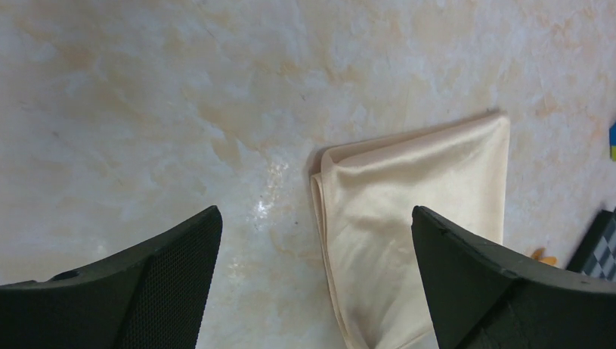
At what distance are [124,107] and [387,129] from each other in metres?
0.202

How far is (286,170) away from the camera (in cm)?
25.1

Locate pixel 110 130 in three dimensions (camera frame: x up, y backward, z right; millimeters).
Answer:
(25, -191, -115)

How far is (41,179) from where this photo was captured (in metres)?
0.182

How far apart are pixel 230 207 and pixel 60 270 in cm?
10.5

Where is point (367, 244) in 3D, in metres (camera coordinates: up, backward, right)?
(-0.066, -0.309, 0.057)

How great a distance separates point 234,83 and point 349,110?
95 mm

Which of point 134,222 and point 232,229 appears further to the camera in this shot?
point 232,229

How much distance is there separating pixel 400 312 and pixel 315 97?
25.6cm

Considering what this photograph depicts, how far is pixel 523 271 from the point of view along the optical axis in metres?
0.077

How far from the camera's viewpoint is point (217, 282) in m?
0.246

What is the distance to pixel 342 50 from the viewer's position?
0.249m

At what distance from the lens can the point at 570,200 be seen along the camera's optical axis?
19.42 inches

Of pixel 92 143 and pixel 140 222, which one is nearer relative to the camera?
pixel 92 143

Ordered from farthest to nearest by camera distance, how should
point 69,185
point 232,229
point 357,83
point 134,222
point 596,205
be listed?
1. point 596,205
2. point 357,83
3. point 232,229
4. point 134,222
5. point 69,185

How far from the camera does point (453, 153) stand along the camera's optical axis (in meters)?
0.336

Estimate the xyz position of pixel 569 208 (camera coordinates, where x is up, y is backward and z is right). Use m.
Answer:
(-0.054, -0.498, 0.412)

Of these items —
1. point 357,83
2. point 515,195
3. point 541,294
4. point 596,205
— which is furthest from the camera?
point 596,205

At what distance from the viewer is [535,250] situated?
47.8 cm

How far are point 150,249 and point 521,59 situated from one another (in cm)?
41.4

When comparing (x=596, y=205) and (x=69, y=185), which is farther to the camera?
(x=596, y=205)

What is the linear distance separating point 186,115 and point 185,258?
4.89 inches

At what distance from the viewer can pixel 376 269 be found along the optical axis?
32.4 centimetres
